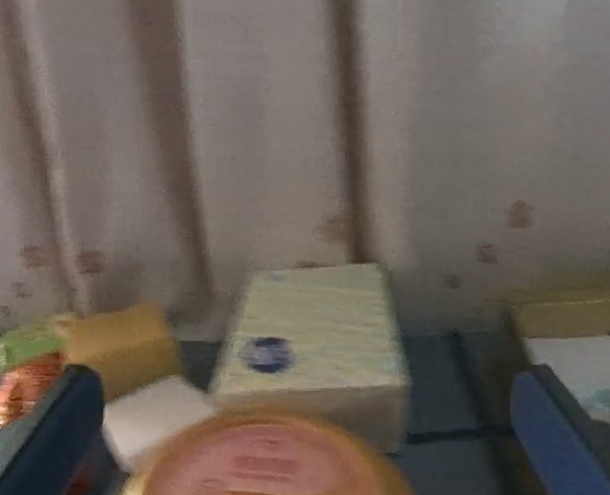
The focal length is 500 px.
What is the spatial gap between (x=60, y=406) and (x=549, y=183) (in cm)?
30.3

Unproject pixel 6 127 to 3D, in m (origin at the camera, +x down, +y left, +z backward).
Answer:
(-0.080, 0.203, -0.286)

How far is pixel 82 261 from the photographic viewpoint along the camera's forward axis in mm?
314

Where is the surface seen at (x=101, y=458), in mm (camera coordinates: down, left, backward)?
(118, 113, -242)

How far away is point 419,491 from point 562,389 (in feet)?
0.509

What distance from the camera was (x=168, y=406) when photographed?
235 millimetres

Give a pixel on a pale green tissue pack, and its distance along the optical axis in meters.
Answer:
[321,340], 0.251 meters

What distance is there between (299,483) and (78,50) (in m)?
0.250

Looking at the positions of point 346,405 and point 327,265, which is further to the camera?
point 327,265

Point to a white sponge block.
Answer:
(151, 416)

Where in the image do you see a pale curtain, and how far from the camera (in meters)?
[321,2], 0.254 meters

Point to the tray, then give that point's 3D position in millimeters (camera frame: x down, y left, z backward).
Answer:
(587, 315), at (48, -190, -293)

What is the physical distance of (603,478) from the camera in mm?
64

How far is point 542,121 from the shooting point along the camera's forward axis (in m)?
0.275

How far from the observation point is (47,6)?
22.7 cm

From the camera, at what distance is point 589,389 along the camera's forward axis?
0.250 m

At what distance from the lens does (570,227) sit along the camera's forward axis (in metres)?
0.307

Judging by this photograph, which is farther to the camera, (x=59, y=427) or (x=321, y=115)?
(x=321, y=115)

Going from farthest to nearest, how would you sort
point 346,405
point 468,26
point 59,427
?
point 468,26 > point 346,405 > point 59,427

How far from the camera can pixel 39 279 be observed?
0.337m

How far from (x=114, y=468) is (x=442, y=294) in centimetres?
24.4

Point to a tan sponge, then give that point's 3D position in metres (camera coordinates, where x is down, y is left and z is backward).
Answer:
(131,344), at (0.054, 0.096, -0.259)
